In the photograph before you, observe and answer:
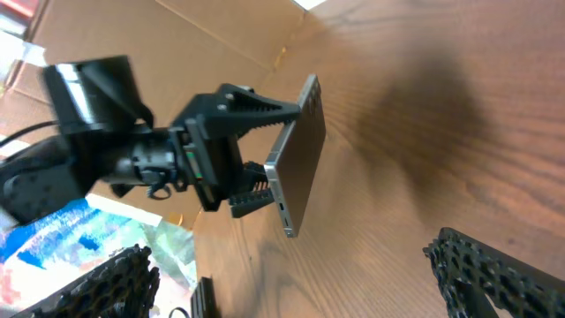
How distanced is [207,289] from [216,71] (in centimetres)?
59.4

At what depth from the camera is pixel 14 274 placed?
85.3 centimetres

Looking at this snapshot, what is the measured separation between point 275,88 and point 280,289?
1.817 ft

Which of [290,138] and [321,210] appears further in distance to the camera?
[321,210]

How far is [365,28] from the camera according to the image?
50.7 centimetres

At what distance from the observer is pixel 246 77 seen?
0.888m

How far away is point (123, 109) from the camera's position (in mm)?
250

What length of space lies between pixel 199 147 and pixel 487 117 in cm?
24.6

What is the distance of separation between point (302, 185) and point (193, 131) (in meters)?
0.100

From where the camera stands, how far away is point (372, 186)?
33.0cm

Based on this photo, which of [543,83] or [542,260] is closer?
[542,260]

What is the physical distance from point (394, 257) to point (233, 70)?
74.4cm

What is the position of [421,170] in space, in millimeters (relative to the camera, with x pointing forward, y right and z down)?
(282, 140, 12)

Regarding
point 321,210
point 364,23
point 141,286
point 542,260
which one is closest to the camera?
point 141,286

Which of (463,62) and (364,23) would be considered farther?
(364,23)

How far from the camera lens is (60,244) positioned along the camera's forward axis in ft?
2.856

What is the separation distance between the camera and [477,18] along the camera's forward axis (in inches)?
11.86

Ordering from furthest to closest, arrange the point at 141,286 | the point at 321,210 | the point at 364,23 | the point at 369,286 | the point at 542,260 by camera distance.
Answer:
the point at 364,23, the point at 321,210, the point at 369,286, the point at 542,260, the point at 141,286

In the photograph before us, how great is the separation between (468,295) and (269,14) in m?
0.915

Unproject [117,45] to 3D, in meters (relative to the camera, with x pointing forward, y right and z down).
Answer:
(0.762, -0.435, -0.301)

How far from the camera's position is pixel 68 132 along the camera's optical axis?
0.802 ft

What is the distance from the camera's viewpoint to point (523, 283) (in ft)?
0.203

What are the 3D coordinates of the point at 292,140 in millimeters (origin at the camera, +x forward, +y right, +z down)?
(228, 10, -14)
